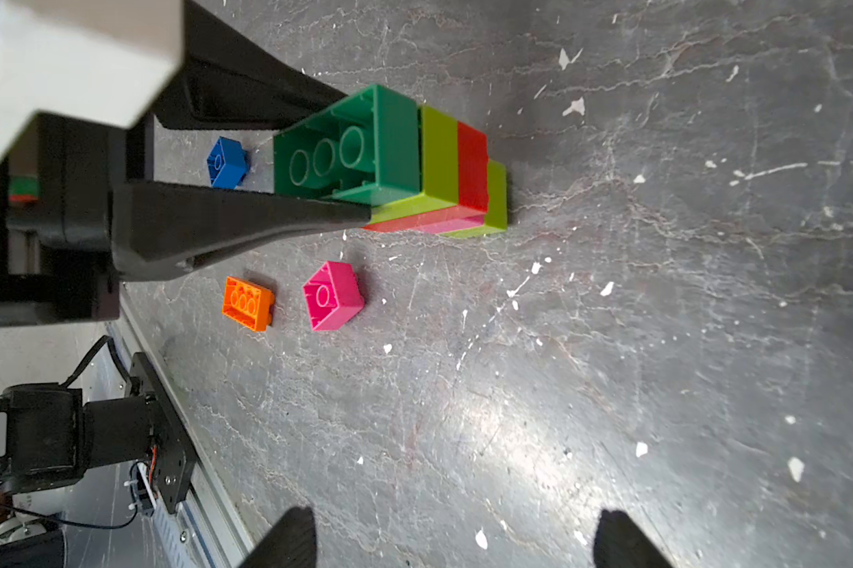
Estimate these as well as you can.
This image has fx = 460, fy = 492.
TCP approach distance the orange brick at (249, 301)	10.5 inches
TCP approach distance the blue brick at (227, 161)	13.3 inches
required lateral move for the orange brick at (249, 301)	left
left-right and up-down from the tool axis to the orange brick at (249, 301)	left by 7.1 inches, then down by 4.2 inches
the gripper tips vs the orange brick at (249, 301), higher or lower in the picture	lower
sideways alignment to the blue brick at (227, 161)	left by 8.3 inches
